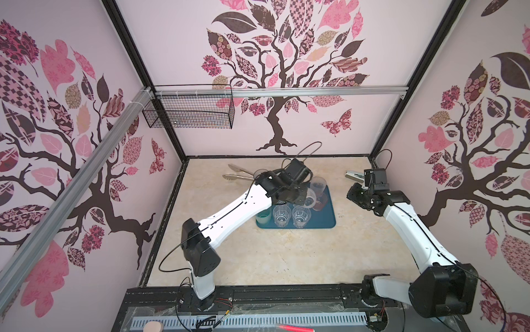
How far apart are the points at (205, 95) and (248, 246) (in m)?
0.72
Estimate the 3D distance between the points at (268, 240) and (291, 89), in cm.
71.2
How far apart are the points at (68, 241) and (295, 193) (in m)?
0.66
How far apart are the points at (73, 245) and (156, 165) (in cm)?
48.9
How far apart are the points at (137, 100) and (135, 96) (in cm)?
3.2
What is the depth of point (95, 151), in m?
0.64
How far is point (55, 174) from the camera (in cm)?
52.8
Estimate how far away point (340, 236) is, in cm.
91.6
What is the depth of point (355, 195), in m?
0.75
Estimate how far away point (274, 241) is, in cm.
90.2
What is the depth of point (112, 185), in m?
0.72
